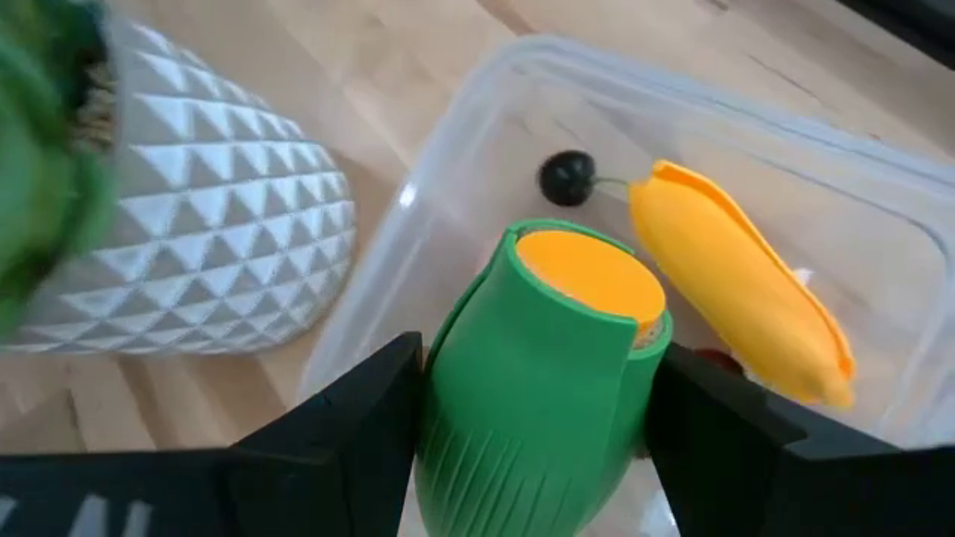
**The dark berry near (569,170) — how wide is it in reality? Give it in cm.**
2.3 cm

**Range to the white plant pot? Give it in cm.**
17.9 cm

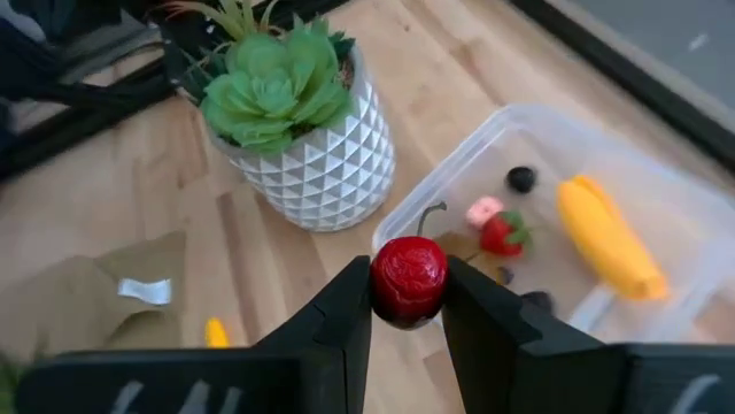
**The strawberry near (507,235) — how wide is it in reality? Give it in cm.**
3.5 cm

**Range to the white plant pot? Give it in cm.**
27.9 cm

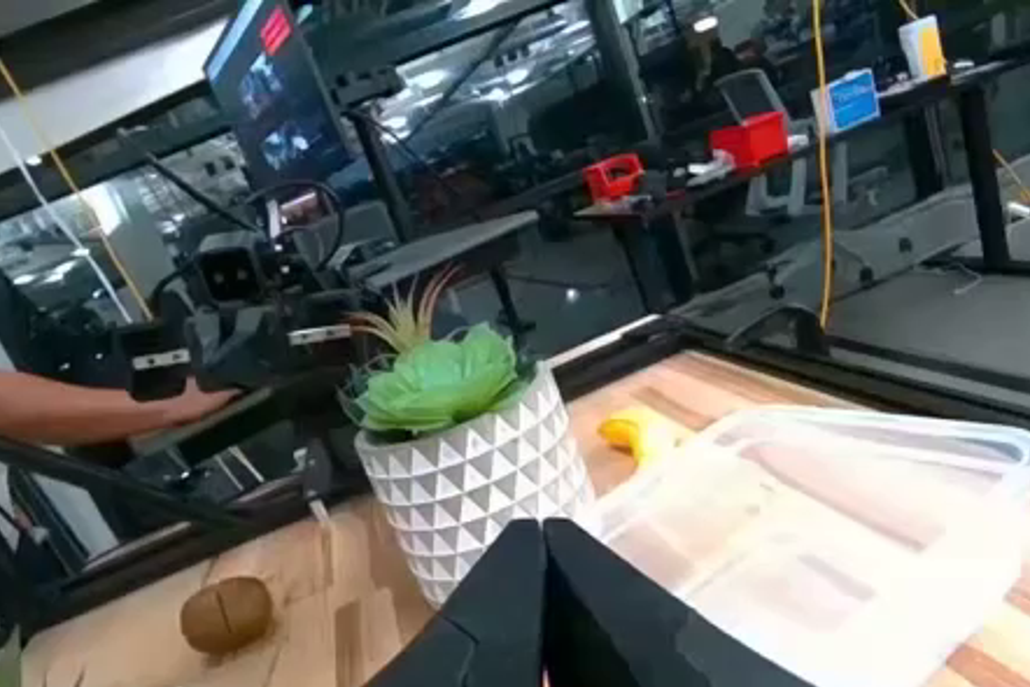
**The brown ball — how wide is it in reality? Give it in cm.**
6.3 cm

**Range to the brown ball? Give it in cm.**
53.3 cm

